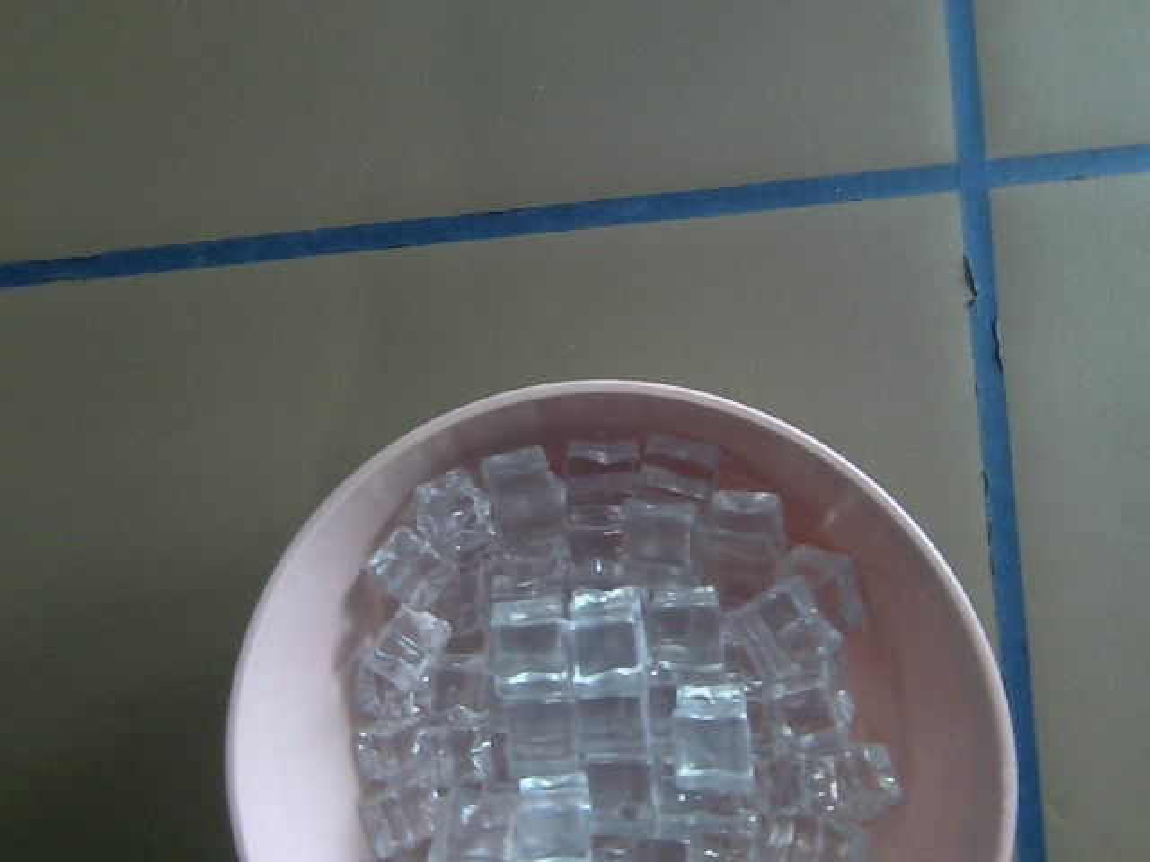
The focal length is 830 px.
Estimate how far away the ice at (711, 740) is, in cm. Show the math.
Actual span ~ 2.9 cm
Edges: (707, 686), (715, 792)
Apparent span = sqrt((715 - 707)**2 + (792 - 686)**2) = 106 px
Distance = focal length * actual span / apparent span = 830 * 2.9 / 106 = 22.7 cm
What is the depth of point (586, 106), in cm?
31.2
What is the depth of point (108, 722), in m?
0.33
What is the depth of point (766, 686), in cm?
25.5
